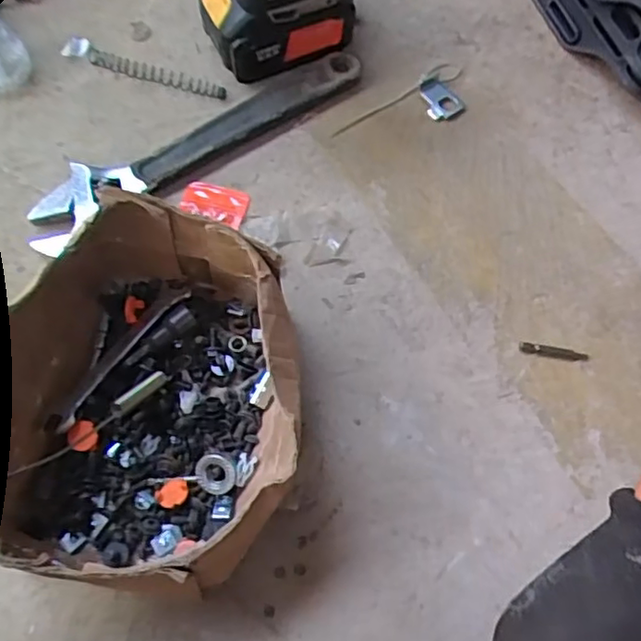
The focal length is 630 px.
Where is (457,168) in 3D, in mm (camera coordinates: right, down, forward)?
(111, -123, 509)

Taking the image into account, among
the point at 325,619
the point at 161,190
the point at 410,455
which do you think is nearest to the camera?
the point at 325,619

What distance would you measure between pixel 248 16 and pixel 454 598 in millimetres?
435

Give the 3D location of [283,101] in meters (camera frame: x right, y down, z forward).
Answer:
(-0.030, -0.179, 0.512)

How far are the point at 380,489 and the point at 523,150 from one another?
1.011 ft

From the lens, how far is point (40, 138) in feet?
1.650

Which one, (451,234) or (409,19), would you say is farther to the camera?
(409,19)

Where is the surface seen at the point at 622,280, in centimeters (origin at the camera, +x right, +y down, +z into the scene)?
(23.1, -3.1, 48.1)

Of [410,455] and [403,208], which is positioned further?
[403,208]

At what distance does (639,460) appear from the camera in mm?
428

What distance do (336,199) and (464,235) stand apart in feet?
0.337

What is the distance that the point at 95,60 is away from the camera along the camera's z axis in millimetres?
534

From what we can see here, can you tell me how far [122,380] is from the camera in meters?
0.420

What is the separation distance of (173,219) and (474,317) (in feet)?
0.743

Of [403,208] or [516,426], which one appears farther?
[403,208]

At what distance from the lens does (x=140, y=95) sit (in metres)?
0.527

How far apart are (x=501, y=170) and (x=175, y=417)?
32.3 centimetres

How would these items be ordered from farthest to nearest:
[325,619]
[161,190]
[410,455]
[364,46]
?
[364,46], [161,190], [410,455], [325,619]

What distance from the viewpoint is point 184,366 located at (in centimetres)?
43.2

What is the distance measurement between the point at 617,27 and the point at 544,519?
398 millimetres

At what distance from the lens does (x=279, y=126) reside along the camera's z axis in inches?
20.06

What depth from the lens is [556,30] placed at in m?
0.571

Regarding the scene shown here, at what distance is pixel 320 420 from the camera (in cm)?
42.7
